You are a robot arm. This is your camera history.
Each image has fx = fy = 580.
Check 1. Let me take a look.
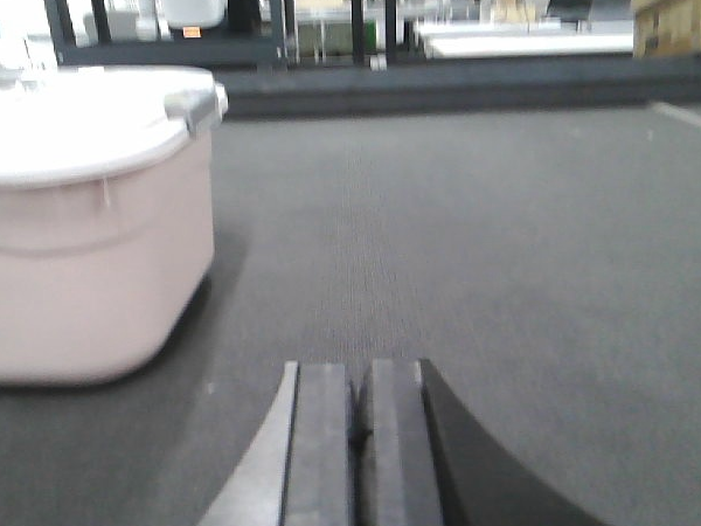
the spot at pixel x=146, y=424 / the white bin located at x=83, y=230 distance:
4 in.
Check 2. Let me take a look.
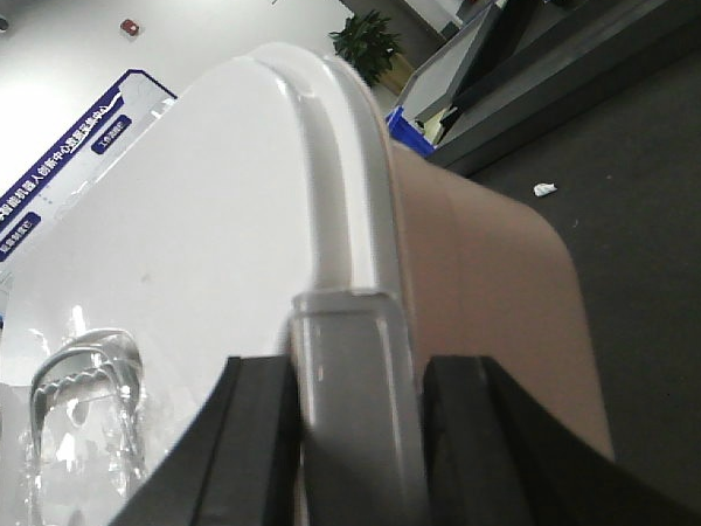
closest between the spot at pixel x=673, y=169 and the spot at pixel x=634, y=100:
The spot at pixel x=673, y=169.
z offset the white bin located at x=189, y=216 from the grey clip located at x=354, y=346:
3 in.
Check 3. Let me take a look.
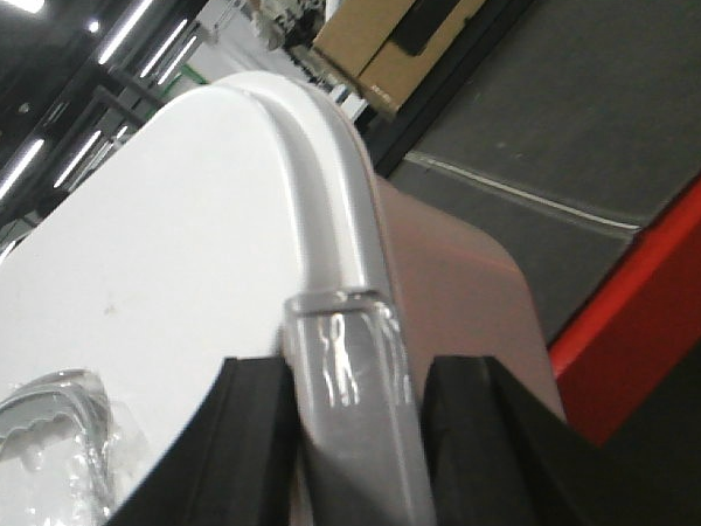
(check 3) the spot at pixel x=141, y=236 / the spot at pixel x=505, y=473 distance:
5 in.
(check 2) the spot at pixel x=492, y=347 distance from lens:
7 in.
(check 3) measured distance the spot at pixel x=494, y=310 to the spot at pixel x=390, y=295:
3 in.
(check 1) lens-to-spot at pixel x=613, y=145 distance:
31 in.
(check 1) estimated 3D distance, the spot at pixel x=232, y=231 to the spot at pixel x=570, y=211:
13 in.
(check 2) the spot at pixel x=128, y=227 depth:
8 in.
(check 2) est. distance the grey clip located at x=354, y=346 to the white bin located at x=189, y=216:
4 in.
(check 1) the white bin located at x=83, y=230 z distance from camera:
11 in.
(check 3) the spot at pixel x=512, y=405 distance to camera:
3 in.
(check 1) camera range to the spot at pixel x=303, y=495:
3 in.
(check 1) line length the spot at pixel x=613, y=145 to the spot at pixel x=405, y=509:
33 in.
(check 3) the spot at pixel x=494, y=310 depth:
7 in.
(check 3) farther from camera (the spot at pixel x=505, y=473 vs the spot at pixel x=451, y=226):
The spot at pixel x=451, y=226.
